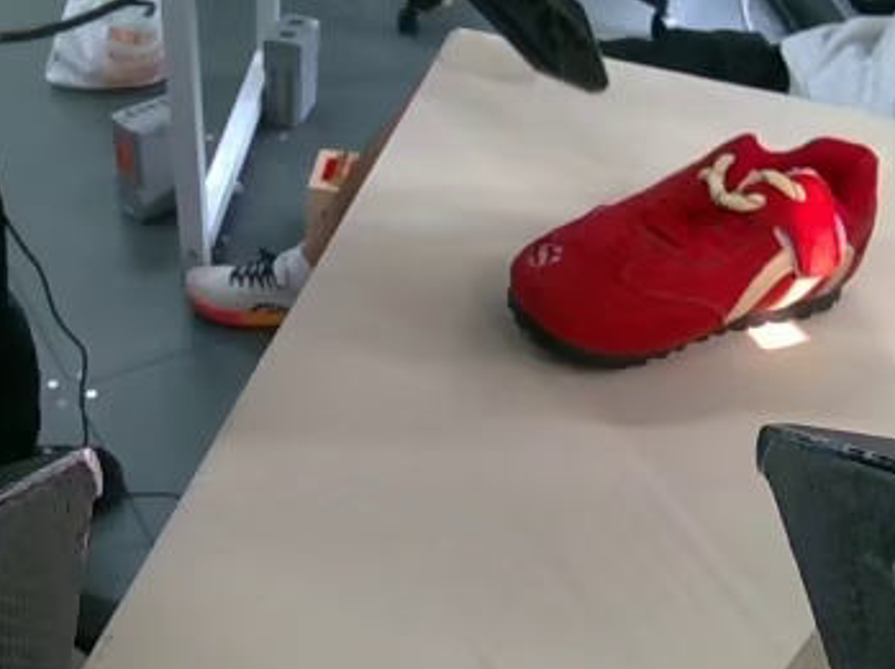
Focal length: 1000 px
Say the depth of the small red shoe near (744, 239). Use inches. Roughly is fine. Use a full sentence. The distance from the camera to the small red shoe near (744, 239) is 15 inches.
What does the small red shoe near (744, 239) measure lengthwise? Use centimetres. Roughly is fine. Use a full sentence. The estimate for the length of the small red shoe near (744, 239) is 16 centimetres.
